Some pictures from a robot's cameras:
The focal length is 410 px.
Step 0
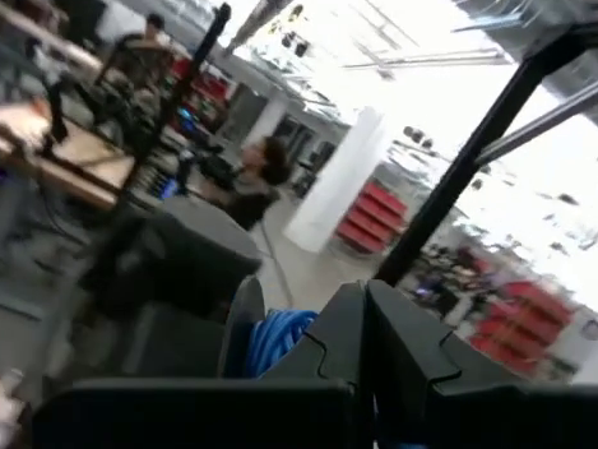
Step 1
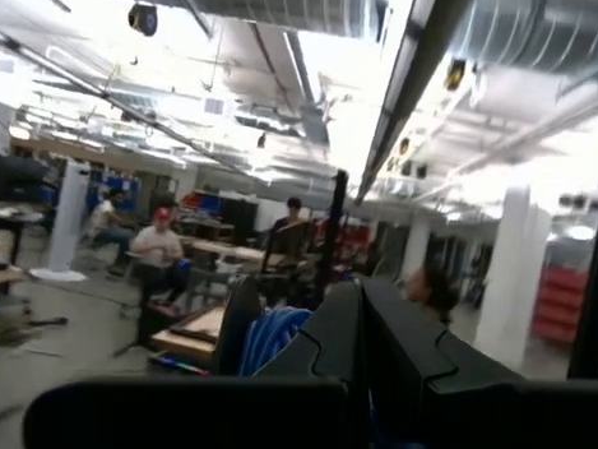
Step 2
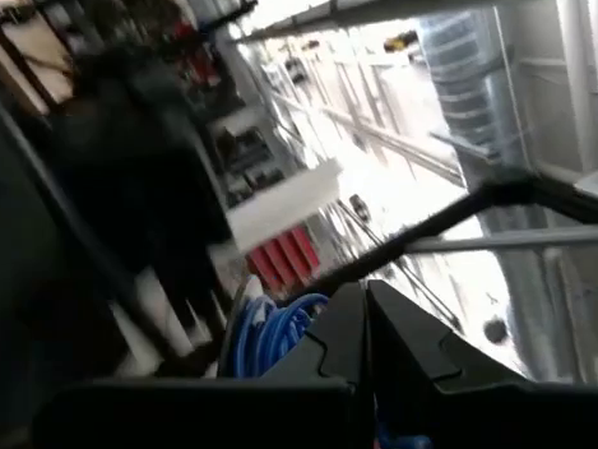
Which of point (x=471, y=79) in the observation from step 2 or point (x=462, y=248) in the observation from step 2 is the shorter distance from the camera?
point (x=462, y=248) in the observation from step 2

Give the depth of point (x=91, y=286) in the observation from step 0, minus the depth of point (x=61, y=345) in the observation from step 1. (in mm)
-3268 millimeters

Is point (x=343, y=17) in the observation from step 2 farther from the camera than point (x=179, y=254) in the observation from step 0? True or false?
true

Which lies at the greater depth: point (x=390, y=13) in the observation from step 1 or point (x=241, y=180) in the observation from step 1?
point (x=241, y=180) in the observation from step 1

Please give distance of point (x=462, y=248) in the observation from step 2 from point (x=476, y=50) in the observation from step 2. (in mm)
1997 millimeters

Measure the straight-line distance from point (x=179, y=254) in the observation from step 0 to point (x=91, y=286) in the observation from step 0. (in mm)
79 millimeters

